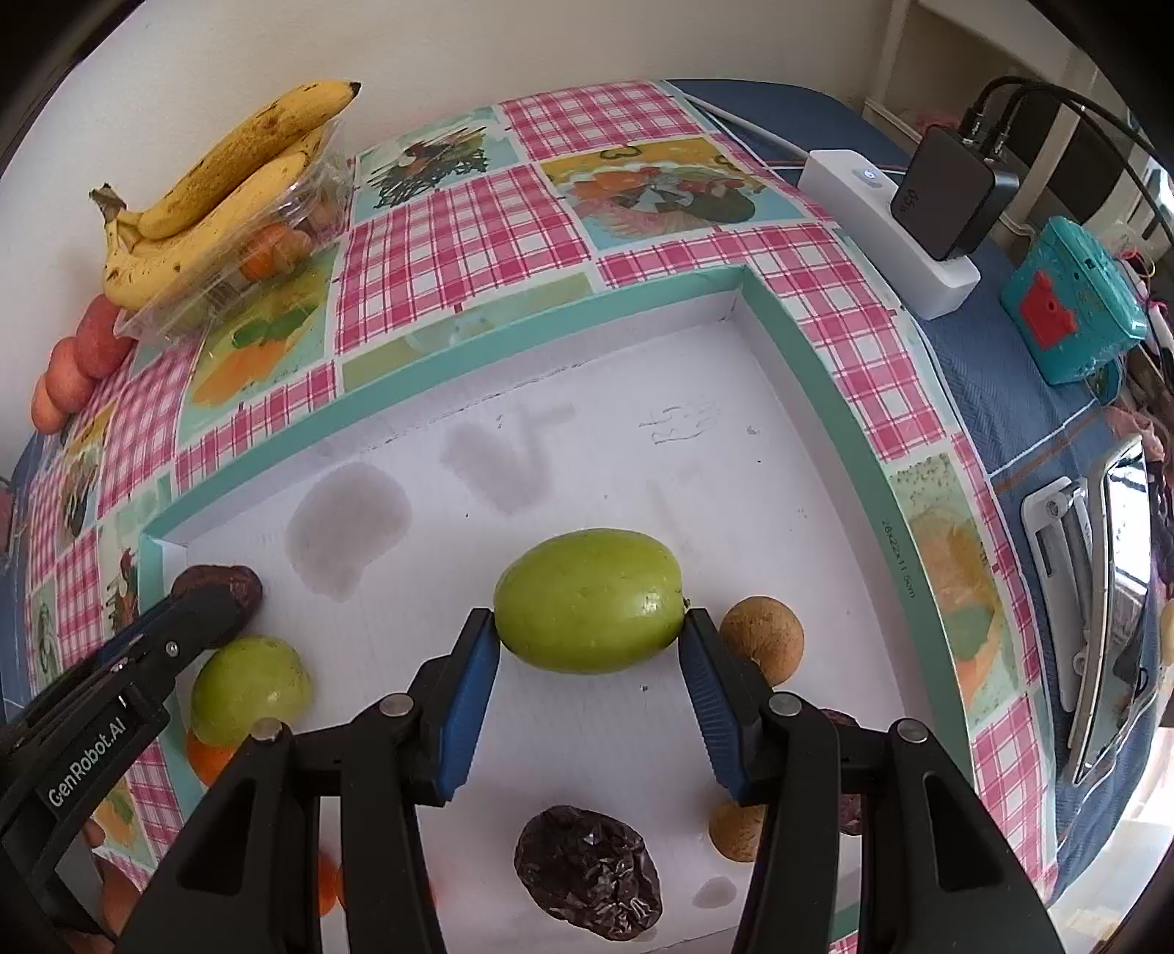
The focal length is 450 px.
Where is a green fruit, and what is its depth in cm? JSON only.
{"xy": [588, 601], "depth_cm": 10.3}
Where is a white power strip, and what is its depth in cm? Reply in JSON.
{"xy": [841, 180], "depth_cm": 16.8}
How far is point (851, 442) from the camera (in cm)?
12.5
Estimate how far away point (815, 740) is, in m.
0.063
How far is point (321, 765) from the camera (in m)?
0.062
